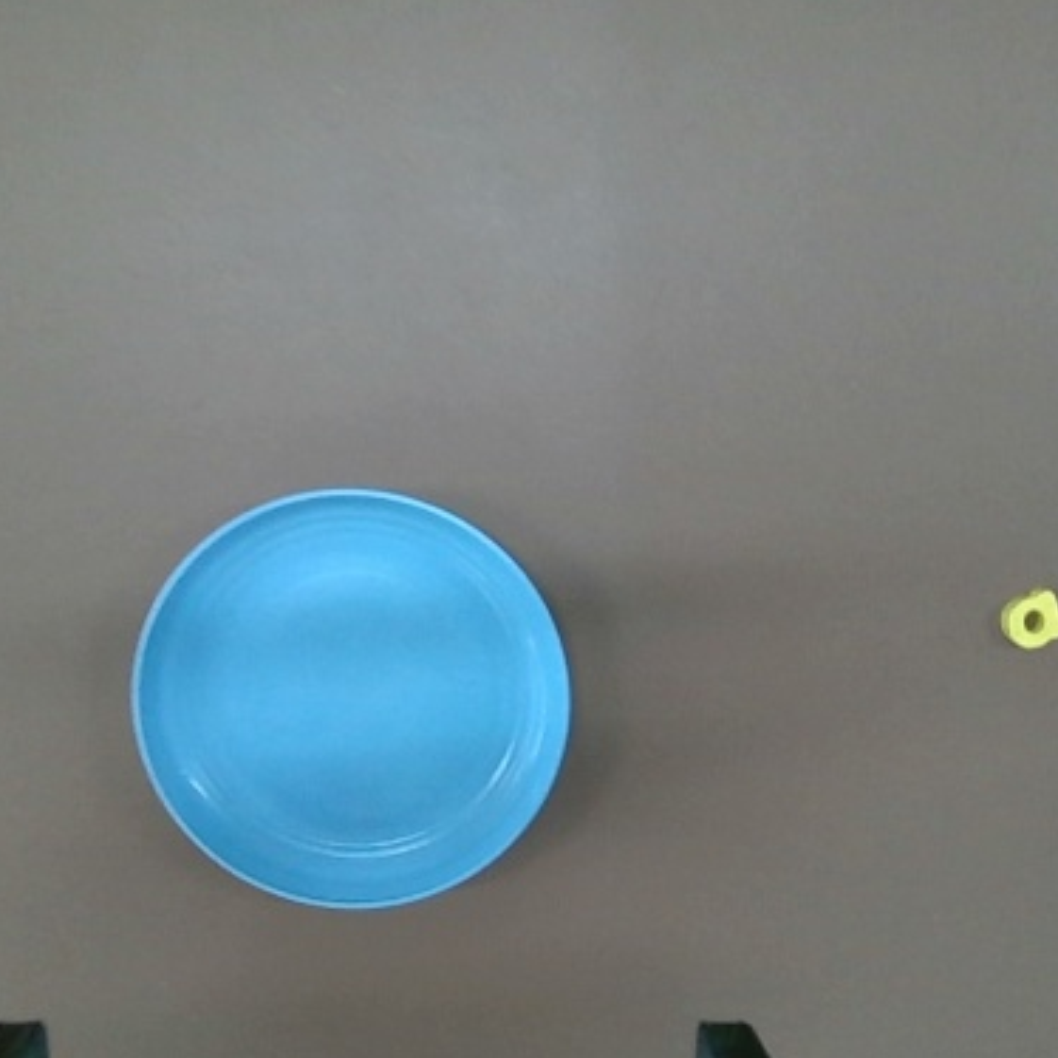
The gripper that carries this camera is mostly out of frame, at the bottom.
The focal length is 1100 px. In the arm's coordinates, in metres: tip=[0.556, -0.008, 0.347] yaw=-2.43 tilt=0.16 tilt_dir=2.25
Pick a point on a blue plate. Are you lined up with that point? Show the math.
Blue plate: pixel (352, 669)
Where the gripper would land: (424, 581)
Error right in the picture ≈ -0.034 m
Error up in the picture ≈ -0.039 m
Picture right, in the arm's axes = (cos(yaw), sin(yaw)) = (cos(-2.43), sin(-2.43)) = (-0.757, -0.653)
Picture up, in the arm's axes = (-sin(yaw), cos(yaw)) = (0.653, -0.757)
Move = error right × picture right + error up × picture up = -0.034 × (-0.757, -0.653) + (-0.039) × (0.653, -0.757) = (0.000, 0.052) m
Target = tip + move = (0.556, -0.008) + (0.000, 0.052) = (0.556, 0.044) m
Length of the move = √(0.000² + 0.052²) = 0.052 m
Lined up (within 0.02 m)? 0.052 ≥ 0.02, so no
